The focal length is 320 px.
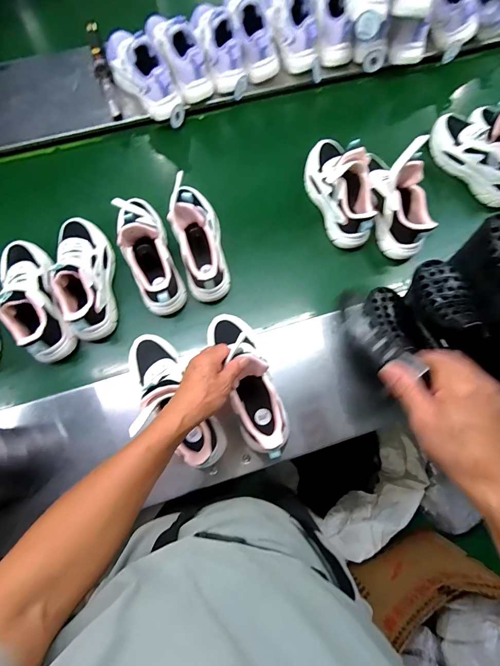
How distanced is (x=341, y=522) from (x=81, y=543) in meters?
0.942

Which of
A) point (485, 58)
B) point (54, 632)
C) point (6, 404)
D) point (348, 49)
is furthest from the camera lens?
point (485, 58)

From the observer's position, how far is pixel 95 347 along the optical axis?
0.662 metres

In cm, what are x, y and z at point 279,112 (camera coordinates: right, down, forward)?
(7.3, -54.9, 80.6)

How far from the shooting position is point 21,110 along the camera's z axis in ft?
2.445

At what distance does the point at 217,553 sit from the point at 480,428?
0.849 feet

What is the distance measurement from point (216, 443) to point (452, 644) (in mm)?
849

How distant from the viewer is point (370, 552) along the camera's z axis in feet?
3.396

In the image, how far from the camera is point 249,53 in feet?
2.307

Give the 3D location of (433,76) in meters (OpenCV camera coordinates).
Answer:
(0.466, -0.652, 0.824)

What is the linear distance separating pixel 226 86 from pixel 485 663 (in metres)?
1.469

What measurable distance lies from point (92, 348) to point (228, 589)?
52.6 cm

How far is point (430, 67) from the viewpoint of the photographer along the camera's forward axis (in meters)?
0.816

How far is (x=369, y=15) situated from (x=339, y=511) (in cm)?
126.4

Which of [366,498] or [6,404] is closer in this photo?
[6,404]

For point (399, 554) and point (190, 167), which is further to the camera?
point (399, 554)

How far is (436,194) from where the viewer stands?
0.772m

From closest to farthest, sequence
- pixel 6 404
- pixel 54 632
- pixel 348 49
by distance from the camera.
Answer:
1. pixel 54 632
2. pixel 6 404
3. pixel 348 49

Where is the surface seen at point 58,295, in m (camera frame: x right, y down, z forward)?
(-0.338, -0.066, 0.574)

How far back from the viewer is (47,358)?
0.597 m

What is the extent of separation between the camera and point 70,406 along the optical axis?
0.616 m

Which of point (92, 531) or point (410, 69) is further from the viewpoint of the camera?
point (410, 69)

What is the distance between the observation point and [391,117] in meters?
0.808
